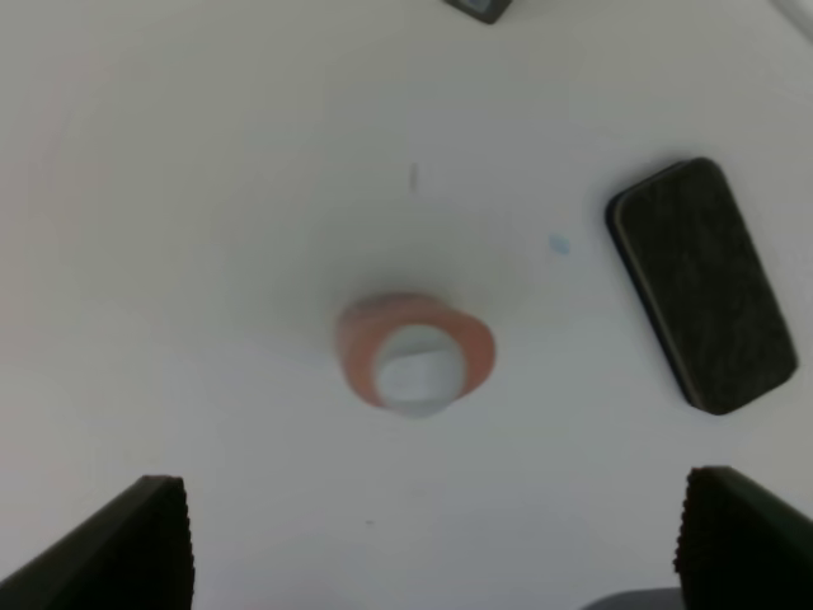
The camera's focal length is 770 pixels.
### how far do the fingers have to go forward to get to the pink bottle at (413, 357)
It's 0.103 m.

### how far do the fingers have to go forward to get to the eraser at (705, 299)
It's 0.221 m.

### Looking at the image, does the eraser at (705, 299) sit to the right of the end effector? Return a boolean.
true

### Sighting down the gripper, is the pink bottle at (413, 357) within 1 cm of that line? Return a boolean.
false

